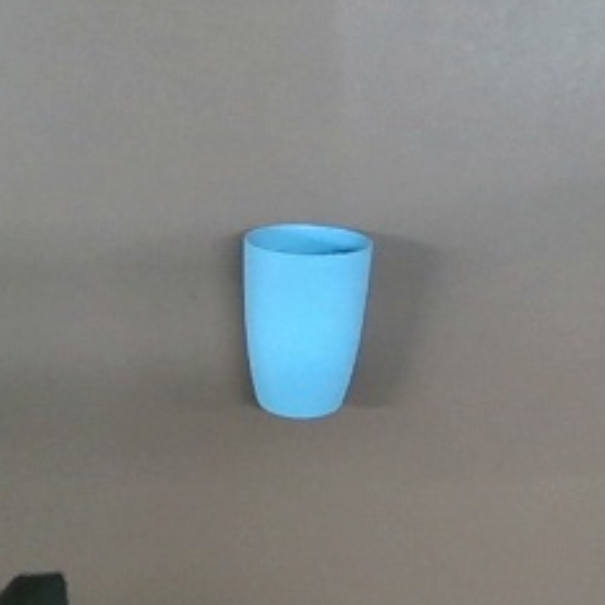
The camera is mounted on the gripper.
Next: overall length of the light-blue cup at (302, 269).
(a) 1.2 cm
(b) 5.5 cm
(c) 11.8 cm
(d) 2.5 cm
c
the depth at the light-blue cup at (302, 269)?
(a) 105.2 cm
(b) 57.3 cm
b
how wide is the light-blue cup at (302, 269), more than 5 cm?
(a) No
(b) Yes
b
